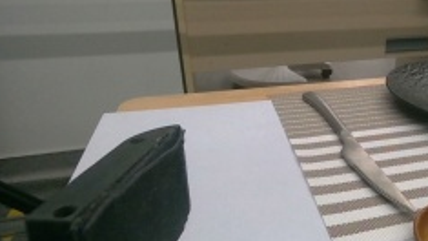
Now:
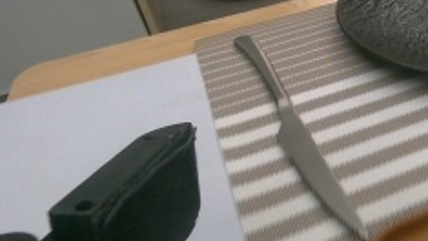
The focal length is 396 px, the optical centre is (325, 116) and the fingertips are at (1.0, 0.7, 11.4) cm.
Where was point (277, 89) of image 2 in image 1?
[339, 126]
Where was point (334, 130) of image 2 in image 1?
[384, 155]
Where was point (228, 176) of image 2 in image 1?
[302, 171]
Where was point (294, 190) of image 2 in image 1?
[355, 185]
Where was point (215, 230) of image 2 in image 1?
[293, 201]
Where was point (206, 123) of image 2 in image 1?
[283, 140]
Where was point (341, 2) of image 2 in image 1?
[389, 77]
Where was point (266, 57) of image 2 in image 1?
[329, 107]
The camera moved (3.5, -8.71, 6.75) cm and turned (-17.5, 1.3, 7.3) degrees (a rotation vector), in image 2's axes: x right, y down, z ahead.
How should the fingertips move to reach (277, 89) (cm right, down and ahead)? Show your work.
Same point in image 1: (339, 126)
Lens distortion: small
With the camera's turn undone = (339, 126) rotated by (17.5, -1.3, -7.3) degrees = (324, 1)
Shift in y = 1 - 89 = -88 px
Pixels from centre = 1 - 116 = -115 px
Depth = (focal length * move down - pixels from centre * move ahead) / shift = (396 * (-8.71) - (-115) * 6.75) / (-88) = (-3449.16 - (-776.25)) / (-88) = -2672.91 / (-88) = 30.4 cm
Right of the camera = (x - centre x) * depth / focal length = (277 - 325) * 30.4 / 396 = -3.7 cm
Down from the camera = (y - centre y) * depth / focal length = (89 - 116) * 30.4 / 396 = -2.1 cm
Offset = (right, down, depth) - fingertips = (-3.7, -2.1, 30.4) - (1.0, 0.7, 11.4) = (-4.7, -2.8, 19.0) cm
Is that point where the fingertips would close? no
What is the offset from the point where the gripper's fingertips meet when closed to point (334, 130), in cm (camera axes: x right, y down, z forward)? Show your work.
Same point in image 1: (384, 155)
Lens distortion: small
With the camera's turn undone = (384, 155) rotated by (17.5, -1.3, -7.3) degrees = (373, 26)
Shift in y = 26 - 130 = -104 px
Pixels from centre = 26 - 116 = -90 px
Depth = (focal length * move down - pixels from centre * move ahead) / shift = (396 * (-8.71) - (-90) * 6.75) / (-104) = (-3449.16 - (-607.5)) / (-104) = -2841.66 / (-104) = 27.3 cm
Right of the camera = (x - centre x) * depth / focal length = (334 - 325) * 27.3 / 396 = 0.6 cm
Down from the camera = (y - centre y) * depth / focal length = (130 - 116) * 27.3 / 396 = 1.0 cm
Offset = (right, down, depth) - fingertips = (0.6, 1.0, 27.3) - (1.0, 0.7, 11.4) = (-0.4, 0.3, 15.9) cm
Is that point where the fingertips would close? no
